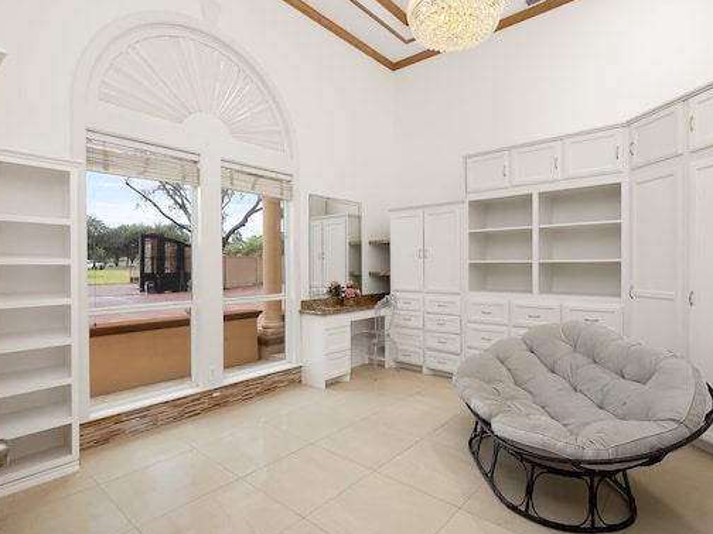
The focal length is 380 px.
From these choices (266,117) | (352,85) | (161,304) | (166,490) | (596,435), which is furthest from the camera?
(352,85)

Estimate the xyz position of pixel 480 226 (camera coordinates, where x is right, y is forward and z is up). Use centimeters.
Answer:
(147, 451, 47)

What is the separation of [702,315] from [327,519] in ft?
9.12

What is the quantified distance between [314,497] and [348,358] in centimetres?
219

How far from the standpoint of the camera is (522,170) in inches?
156

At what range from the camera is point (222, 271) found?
12.2 ft

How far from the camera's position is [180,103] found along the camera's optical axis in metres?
3.40

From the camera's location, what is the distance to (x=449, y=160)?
16.5ft

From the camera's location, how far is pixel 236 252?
3913 millimetres

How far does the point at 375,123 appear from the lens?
17.5 feet

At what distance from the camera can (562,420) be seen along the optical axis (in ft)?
7.32

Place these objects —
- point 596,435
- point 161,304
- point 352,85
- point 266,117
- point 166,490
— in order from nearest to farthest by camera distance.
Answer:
1. point 596,435
2. point 166,490
3. point 161,304
4. point 266,117
5. point 352,85

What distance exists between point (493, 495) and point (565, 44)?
4446 mm

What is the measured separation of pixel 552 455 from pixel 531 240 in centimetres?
300

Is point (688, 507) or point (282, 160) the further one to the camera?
point (282, 160)

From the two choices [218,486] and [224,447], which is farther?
[224,447]

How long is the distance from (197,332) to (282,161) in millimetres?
1945

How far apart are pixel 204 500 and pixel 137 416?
1.22m

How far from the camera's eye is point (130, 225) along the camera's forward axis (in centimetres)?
325

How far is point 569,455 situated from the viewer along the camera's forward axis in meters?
1.75

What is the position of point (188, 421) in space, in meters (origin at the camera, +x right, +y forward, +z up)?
(-1.43, 3.31, -1.33)

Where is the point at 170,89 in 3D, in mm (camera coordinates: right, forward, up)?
(-1566, 3336, 1496)

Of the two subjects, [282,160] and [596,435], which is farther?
[282,160]
